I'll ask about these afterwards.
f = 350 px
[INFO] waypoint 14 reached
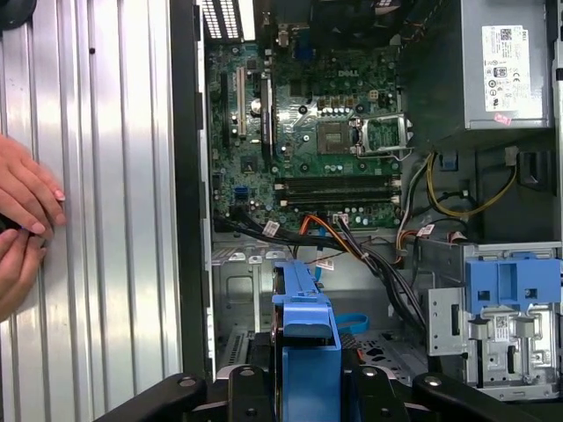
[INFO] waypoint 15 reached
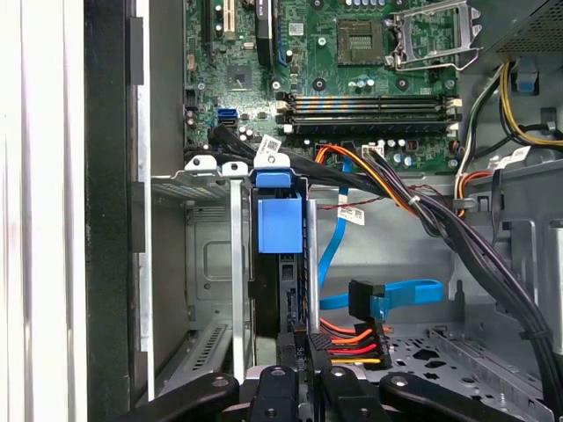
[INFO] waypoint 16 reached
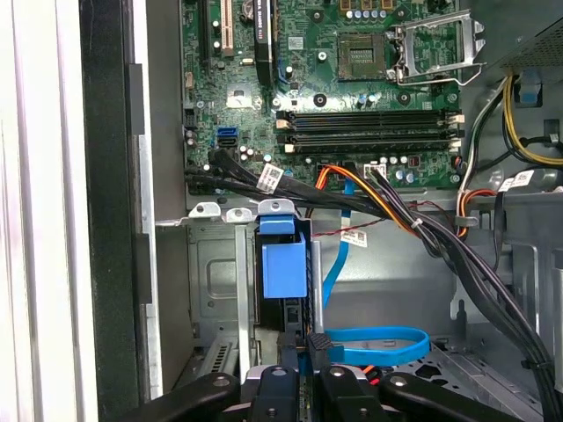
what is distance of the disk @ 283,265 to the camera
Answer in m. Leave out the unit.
0.170
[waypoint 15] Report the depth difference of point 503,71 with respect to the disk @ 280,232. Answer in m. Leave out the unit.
0.134
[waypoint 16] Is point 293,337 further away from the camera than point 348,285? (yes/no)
no
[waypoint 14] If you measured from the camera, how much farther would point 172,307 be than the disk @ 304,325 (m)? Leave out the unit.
0.340
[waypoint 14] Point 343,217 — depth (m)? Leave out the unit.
0.432
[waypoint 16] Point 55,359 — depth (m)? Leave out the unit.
0.328
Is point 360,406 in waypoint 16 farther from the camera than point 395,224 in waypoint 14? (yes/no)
no
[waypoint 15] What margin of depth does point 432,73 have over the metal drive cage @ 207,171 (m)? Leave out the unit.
0.144
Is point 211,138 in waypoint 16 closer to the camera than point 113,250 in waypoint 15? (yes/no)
no
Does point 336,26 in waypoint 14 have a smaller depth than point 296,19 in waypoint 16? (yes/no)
no
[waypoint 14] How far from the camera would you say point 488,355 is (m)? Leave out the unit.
0.315
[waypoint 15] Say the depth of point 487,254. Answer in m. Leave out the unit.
0.227
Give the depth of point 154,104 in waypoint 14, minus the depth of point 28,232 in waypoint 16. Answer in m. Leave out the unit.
0.141
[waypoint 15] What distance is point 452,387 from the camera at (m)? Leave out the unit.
0.222
